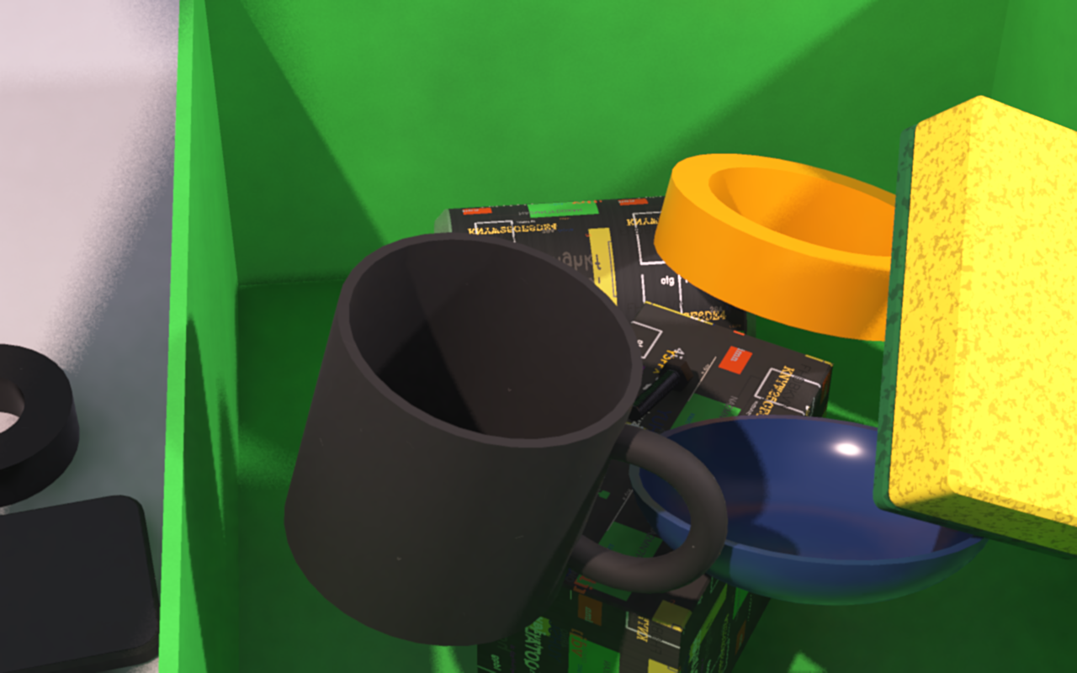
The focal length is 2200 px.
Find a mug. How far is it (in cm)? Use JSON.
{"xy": [464, 499], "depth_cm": 56.0}
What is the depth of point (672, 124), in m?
0.829
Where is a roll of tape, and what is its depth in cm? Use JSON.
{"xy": [776, 259], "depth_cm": 68.8}
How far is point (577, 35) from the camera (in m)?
0.796
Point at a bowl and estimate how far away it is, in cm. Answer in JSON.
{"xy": [803, 512], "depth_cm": 67.1}
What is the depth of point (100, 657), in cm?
72.4
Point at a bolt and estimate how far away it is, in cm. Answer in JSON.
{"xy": [661, 387], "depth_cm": 69.5}
